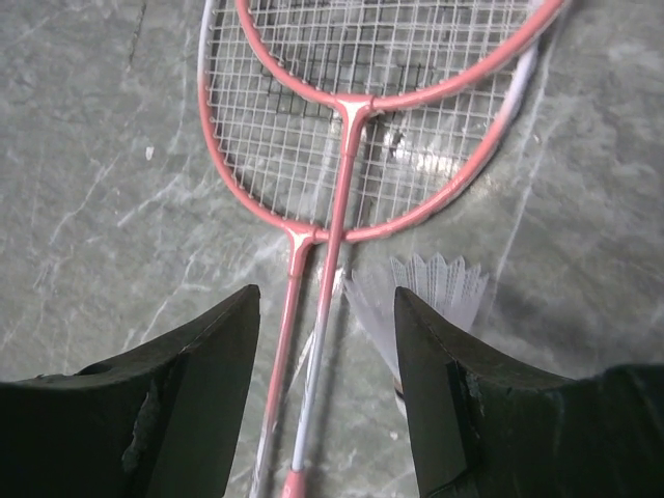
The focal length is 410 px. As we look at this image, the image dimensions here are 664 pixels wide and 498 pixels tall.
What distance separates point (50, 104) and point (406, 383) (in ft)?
1.315

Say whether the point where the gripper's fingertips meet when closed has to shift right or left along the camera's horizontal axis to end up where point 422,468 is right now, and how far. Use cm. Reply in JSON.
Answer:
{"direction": "right", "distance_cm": 2.6}

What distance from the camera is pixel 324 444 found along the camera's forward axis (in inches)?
9.81

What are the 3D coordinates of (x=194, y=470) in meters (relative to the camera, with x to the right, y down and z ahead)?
(-0.031, 0.048, 0.087)

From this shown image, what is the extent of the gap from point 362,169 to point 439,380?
154 mm

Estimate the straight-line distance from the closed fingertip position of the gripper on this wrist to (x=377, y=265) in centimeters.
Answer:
7.9

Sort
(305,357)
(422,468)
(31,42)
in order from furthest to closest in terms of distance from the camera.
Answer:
(31,42)
(305,357)
(422,468)

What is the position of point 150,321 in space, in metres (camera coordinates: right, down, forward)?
(-0.147, 0.058, 0.316)

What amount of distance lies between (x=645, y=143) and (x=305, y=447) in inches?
9.07

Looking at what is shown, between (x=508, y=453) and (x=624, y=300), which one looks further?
(x=624, y=300)

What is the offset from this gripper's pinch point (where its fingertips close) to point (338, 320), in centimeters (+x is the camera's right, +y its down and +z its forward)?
(0.5, 2.4, 8.9)

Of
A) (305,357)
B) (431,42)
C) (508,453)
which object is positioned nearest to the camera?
(508,453)

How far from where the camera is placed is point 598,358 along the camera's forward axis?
7.03 inches

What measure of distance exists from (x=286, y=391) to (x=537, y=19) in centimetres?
23.8

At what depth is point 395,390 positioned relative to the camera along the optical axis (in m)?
0.221

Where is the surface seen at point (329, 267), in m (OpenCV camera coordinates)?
(-0.006, 0.011, 0.219)

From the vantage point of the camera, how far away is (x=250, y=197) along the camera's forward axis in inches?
9.92

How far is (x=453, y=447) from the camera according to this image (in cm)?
7.2

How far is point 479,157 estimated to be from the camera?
0.186 m

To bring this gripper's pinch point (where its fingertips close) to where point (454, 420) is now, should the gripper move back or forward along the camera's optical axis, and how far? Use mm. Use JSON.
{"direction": "back", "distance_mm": 79}

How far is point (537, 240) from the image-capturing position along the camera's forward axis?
0.186 meters

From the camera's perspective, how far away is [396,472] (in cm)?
22.8

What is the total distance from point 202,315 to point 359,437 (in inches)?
6.36

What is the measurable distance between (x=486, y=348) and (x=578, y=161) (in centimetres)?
12.6

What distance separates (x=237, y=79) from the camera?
0.255 metres

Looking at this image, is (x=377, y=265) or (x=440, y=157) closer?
(x=440, y=157)

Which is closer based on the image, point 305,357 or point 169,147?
point 305,357
